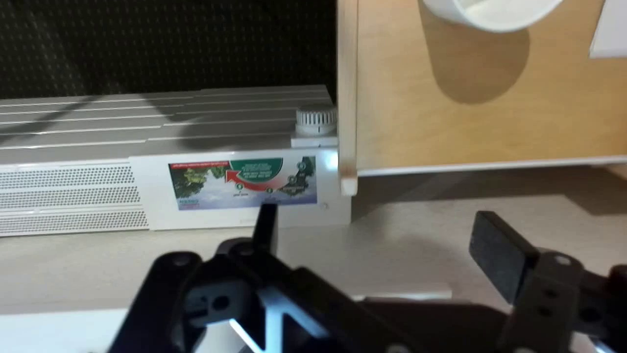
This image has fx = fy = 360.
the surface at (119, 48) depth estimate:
1018 millimetres
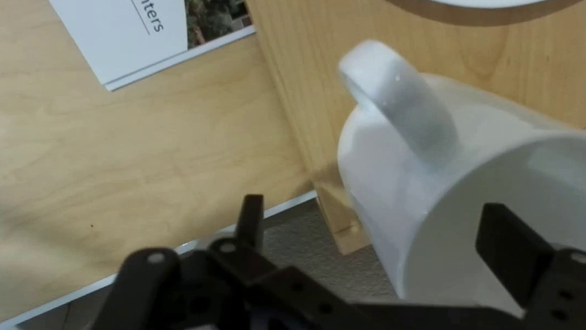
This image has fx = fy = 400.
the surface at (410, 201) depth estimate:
134 millimetres
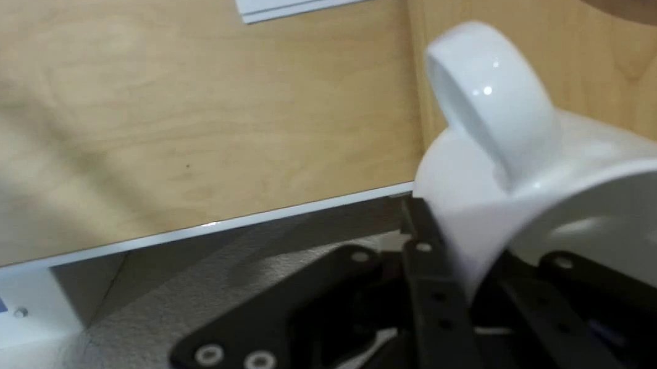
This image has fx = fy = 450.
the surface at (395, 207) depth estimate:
495 millimetres
